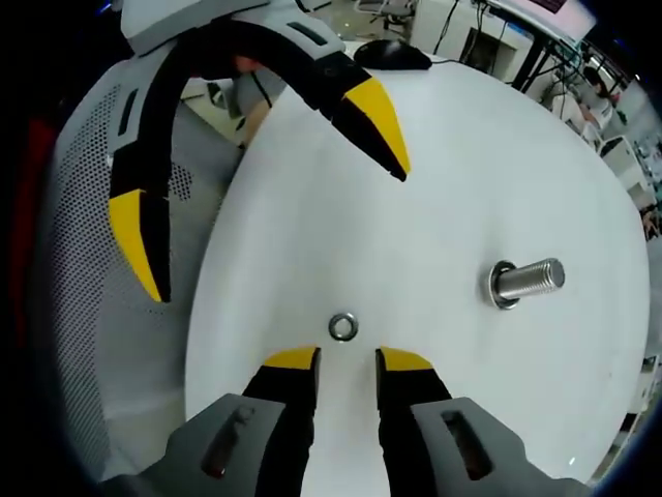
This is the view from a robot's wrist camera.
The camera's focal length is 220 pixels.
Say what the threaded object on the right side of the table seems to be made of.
It seems to be made of shiny metal.

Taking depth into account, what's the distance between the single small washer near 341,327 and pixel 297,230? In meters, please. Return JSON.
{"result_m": 0.076}

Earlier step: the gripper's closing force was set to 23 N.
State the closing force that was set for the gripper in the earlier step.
The closing force was set to 23 N.

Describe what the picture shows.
Two grippers with yellow and black fingertips are over a white table holding a small silvery ring and a threaded bolt, with a cluttered room in the background.

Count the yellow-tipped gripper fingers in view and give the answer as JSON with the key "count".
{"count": 4}

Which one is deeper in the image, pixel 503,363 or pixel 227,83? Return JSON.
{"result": "pixel 227,83"}

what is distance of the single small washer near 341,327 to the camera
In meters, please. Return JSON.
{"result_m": 0.139}

